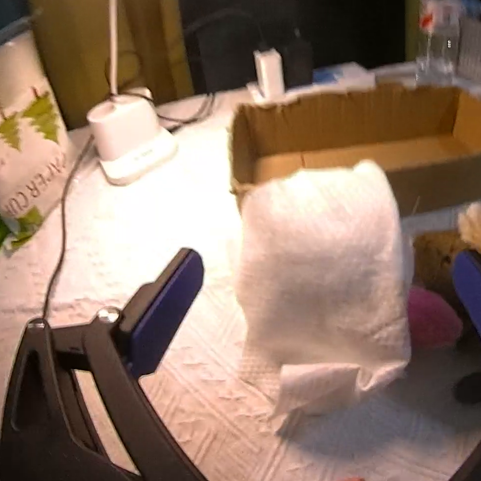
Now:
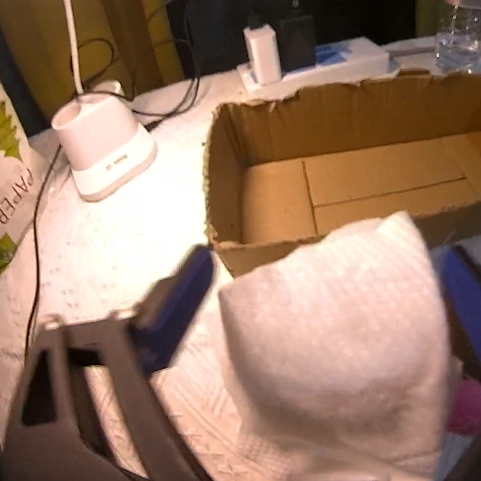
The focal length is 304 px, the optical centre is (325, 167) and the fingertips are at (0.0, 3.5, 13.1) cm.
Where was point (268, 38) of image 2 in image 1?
[275, 60]
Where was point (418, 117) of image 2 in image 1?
[396, 121]
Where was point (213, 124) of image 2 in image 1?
[234, 118]
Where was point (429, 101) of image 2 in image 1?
[404, 108]
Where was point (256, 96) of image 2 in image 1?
[265, 103]
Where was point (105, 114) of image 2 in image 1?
[136, 113]
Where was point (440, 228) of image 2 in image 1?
[407, 193]
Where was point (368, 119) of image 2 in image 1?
[354, 122]
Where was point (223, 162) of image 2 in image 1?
[240, 146]
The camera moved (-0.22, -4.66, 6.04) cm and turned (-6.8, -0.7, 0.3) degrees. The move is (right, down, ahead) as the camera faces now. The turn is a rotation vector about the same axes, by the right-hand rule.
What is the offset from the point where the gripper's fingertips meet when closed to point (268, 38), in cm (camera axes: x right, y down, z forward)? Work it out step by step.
In image 1: (275, 60)
Lens distortion: too large to triangulate
Estimated depth: about 29.1 cm
Right of the camera: about -5.9 cm
Down from the camera: about -13.3 cm
From the fingertips = (right, down, depth) - fingertips = (-5.9, -13.3, 29.1) - (0.0, 3.5, 13.1) = (-5.9, -16.8, 16.0) cm
Between the fingers? no
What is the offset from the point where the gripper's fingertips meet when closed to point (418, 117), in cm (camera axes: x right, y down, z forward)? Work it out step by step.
In image 1: (396, 121)
Lens distortion: small
Without the rotation = (396, 121) rotated by (6.8, 0.7, -0.3) degrees = (401, 83)
Parallax in y = 83 - 117 = -34 px
Pixels from centre = 83 - 167 = -84 px
Depth = (focal length * move down - pixels from centre * move ahead) / parallax = (304 * (-4.66) - (-84) * 6.04) / (-34) = (-1416.64 - (-507.36)) / (-34) = -909.28 / (-34) = 26.7 cm
Right of the camera: about 8.5 cm
Down from the camera: about -4.6 cm
From the fingertips = (right, down, depth) - fingertips = (8.5, -4.6, 26.7) - (0.0, 3.5, 13.1) = (8.5, -8.1, 13.6) cm
Between the fingers? no
